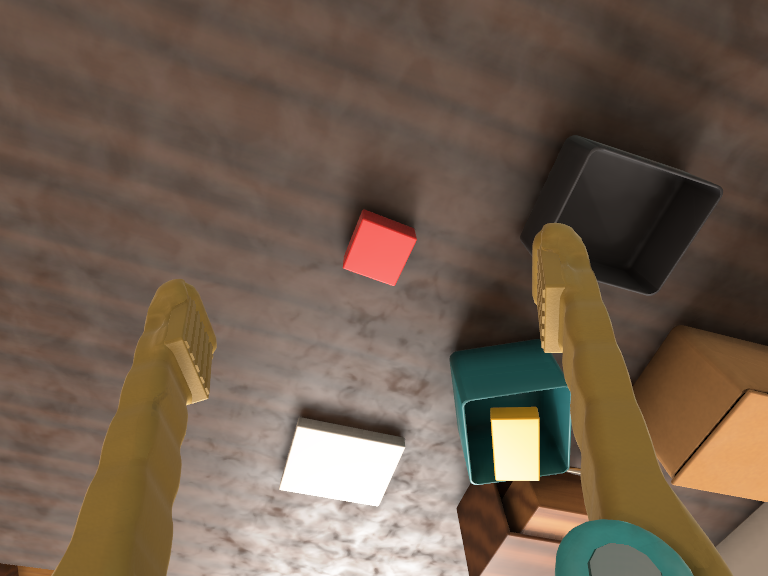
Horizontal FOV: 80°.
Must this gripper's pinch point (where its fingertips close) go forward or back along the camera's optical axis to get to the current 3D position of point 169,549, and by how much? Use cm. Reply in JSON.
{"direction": "back", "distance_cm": 7.8}

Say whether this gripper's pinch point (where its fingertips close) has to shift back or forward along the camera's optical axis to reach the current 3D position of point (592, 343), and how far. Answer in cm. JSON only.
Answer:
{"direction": "back", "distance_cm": 6.5}

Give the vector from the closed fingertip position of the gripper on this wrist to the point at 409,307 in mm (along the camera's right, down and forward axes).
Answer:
(36, 23, 359)

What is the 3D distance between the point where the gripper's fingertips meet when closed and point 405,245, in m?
0.293

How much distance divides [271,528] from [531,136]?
0.681m

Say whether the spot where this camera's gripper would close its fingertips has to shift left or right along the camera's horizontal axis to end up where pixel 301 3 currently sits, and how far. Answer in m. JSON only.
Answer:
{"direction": "left", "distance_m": 0.064}

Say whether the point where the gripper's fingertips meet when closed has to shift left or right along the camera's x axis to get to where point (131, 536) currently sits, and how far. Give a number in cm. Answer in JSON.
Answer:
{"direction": "left", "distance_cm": 4.1}

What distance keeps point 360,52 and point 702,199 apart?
0.352 meters

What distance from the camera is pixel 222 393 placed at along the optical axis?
0.589m

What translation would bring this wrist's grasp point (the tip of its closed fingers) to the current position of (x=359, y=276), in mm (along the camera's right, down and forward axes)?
(-21, -13, 338)

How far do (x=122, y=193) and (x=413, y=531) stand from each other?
64.5cm

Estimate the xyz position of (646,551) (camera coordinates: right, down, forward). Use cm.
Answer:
(3.7, 3.7, 6.4)

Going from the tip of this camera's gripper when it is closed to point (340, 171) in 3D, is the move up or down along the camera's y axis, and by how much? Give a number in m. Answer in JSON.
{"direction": "up", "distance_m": 0.117}

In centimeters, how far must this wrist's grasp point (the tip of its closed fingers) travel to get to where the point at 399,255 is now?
29.7

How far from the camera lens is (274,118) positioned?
43.2 centimetres

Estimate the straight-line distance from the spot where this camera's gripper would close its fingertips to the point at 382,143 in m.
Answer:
0.304

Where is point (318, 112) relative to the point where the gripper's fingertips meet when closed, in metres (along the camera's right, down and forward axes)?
(-0.056, -0.166, 0.254)

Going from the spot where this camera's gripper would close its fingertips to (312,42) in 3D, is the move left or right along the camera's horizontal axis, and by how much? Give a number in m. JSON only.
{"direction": "left", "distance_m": 0.057}

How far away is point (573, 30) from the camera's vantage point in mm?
404

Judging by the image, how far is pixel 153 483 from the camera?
0.334 feet
